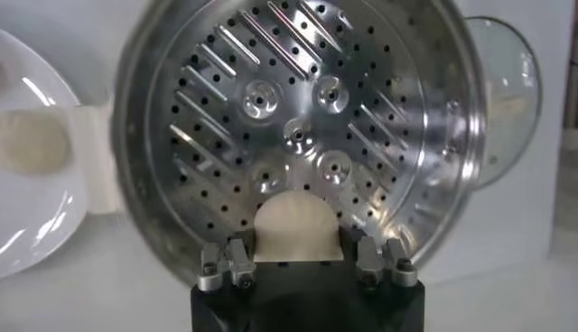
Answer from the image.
Tell me if the perforated tray at (298, 127) is beyond 12 cm from the camera.
Answer:
yep
depth of the bun at (298, 228)
In centimeters, please. Just the number.
Answer:
22.0
For this image, determine the depth of the surface at (21, 143). In centimeters, please. Just the number.
Answer:
36.7
Which has the lower depth value, the surface at (298, 287) or the surface at (165, 254)?
Answer:
surface at (298, 287)
What's the camera's distance to the surface at (20, 39) in centimeters? Just the number.
Answer:
35.2
Tell me the distance between the camera and the surface at (265, 93). In centimeters, please. Just the number.
Answer:
28.1
I'd like to know the distance between the perforated tray at (298, 127) and the bun at (298, 228). In centimeters, please. Just the number.
Answer:
11.2
Let me know the depth of the surface at (384, 107). In centimeters, please. Just the number.
Answer:
31.0
